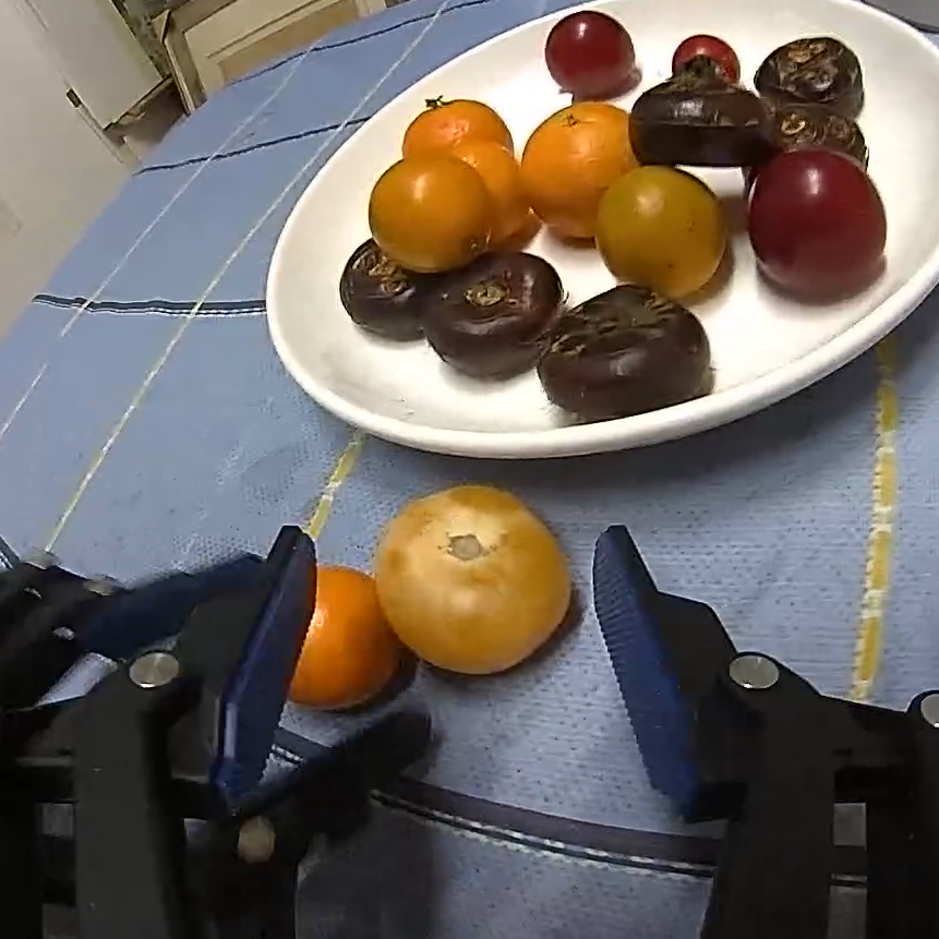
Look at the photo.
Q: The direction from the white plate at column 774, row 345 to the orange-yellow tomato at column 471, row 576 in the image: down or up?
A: down
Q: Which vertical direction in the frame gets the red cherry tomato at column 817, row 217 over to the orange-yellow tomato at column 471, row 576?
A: down
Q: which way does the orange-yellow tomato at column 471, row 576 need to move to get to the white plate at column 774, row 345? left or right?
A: right
